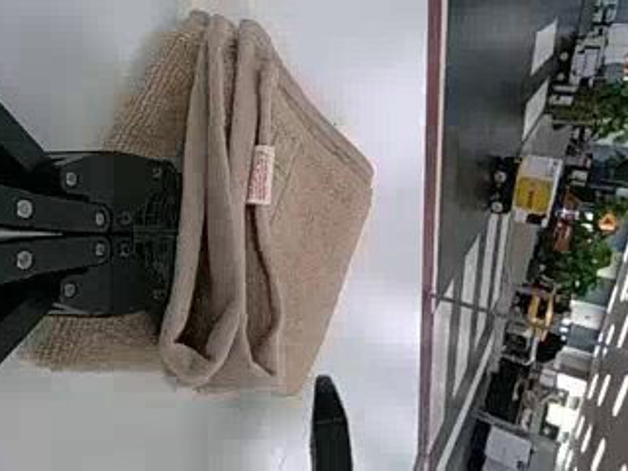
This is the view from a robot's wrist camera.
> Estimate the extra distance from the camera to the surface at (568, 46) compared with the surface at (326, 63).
798 centimetres.
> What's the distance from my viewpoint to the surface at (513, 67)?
About 468 centimetres.
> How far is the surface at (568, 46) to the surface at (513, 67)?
It's about 506 centimetres.
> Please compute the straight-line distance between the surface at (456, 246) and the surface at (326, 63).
About 406 centimetres apart.
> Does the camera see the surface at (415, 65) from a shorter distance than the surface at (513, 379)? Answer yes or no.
yes
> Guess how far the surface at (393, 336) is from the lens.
Looks like 59 centimetres.
